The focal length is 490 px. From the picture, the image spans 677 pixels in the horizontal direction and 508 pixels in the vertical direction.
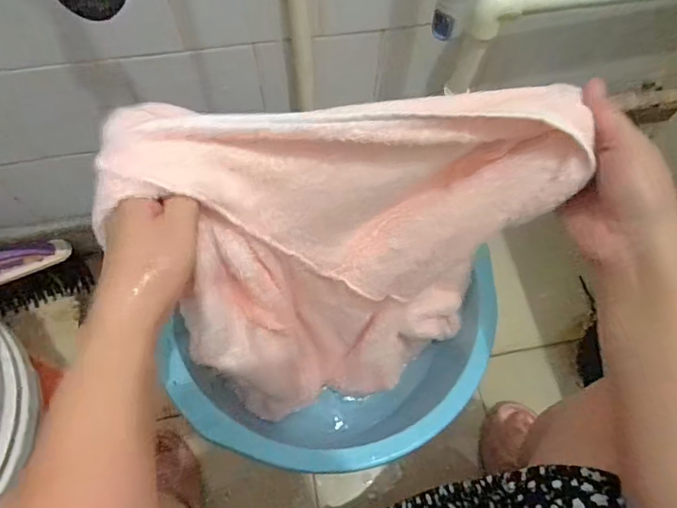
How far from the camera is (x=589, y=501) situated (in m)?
0.341

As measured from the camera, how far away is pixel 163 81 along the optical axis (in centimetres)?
58.0

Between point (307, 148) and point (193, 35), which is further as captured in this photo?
point (193, 35)

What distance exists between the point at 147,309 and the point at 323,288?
19.6cm

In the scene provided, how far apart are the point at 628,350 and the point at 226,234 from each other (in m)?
0.288

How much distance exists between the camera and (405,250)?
40.1cm

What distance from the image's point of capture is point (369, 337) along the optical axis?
0.511 meters

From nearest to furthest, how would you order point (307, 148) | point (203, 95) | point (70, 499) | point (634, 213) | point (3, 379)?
point (70, 499) → point (634, 213) → point (307, 148) → point (3, 379) → point (203, 95)

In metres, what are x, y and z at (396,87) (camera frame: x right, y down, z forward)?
(0.078, -0.225, 0.643)

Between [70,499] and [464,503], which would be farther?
[464,503]

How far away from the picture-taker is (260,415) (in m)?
0.562

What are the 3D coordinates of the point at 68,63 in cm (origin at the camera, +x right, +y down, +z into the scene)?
(-29.3, -20.7, 52.7)

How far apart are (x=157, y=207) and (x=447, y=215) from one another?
8.16 inches

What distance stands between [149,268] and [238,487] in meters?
0.597

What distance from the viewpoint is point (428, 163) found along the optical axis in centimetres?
34.9

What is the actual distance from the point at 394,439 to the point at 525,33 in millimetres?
543

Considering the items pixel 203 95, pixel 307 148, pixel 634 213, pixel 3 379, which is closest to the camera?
pixel 634 213

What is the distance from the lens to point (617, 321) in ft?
1.025

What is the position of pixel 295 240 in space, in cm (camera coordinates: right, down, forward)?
(-3.5, -1.1, 39.8)

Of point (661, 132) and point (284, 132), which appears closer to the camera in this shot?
point (284, 132)

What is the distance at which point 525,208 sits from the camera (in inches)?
13.53

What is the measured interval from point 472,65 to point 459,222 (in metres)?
0.296

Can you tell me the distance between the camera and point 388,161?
0.346 m
